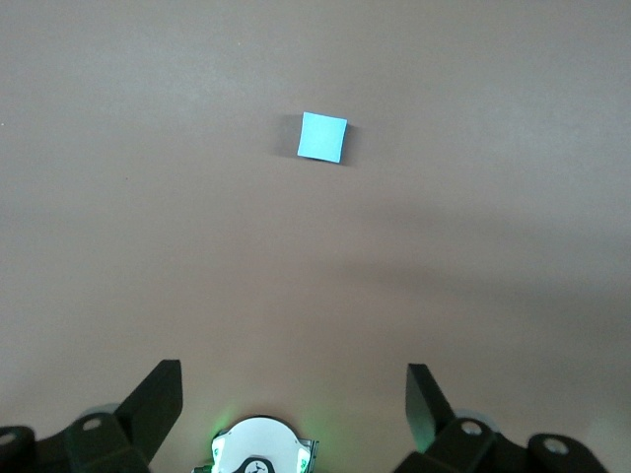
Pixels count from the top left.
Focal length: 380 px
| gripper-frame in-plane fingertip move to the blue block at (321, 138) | Right 1.4 cm, then up 17.1 cm. |
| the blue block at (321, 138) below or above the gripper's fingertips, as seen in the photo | Above. |
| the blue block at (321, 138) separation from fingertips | 42.0 cm. |
